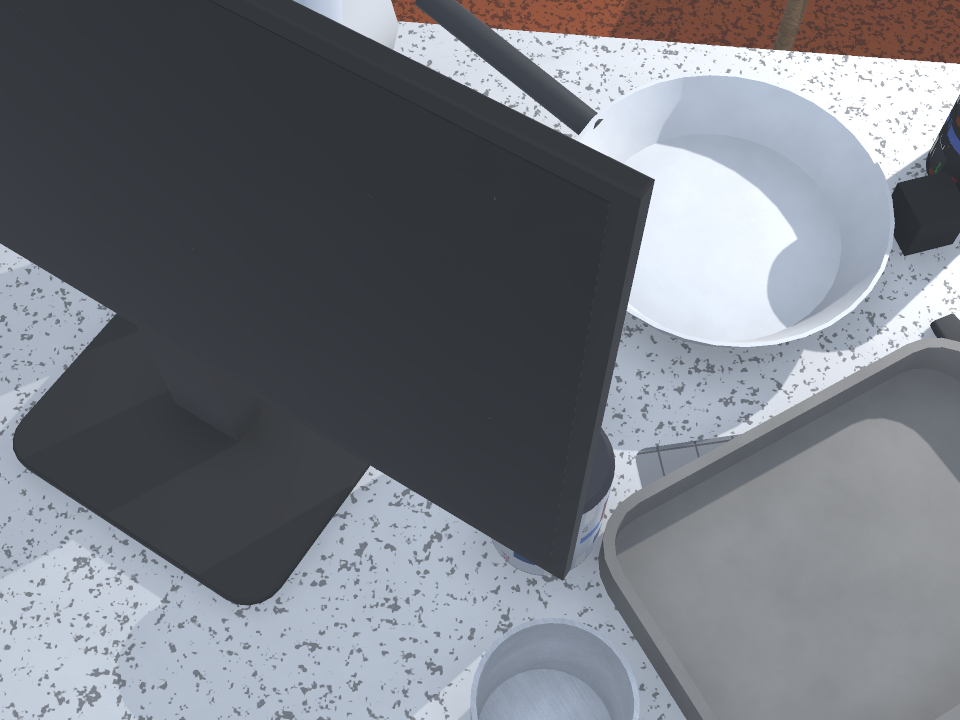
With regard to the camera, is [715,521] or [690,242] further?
[690,242]

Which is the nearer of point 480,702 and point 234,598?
point 480,702

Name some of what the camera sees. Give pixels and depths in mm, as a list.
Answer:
- monitor (305, 281): 515 mm
- block (926, 213): 882 mm

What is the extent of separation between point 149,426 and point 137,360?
5.3cm

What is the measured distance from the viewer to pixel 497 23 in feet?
6.999

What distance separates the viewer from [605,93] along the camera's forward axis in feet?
3.229

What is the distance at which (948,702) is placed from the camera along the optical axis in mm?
755

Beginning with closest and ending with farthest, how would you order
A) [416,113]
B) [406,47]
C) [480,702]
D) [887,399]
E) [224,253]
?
[416,113], [224,253], [480,702], [887,399], [406,47]

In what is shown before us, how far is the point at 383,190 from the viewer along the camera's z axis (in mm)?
414

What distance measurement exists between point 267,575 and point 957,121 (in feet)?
1.910

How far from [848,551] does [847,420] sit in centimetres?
9.6

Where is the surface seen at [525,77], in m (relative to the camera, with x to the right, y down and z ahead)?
(0.034, -0.214, 0.923)

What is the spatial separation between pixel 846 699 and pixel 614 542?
0.563ft

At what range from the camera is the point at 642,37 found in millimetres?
2119

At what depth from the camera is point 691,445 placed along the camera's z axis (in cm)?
83.9

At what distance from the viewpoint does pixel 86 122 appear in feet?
1.681

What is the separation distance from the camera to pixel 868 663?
76.7cm

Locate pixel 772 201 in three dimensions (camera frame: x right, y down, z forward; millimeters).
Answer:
(223, -121, 930)
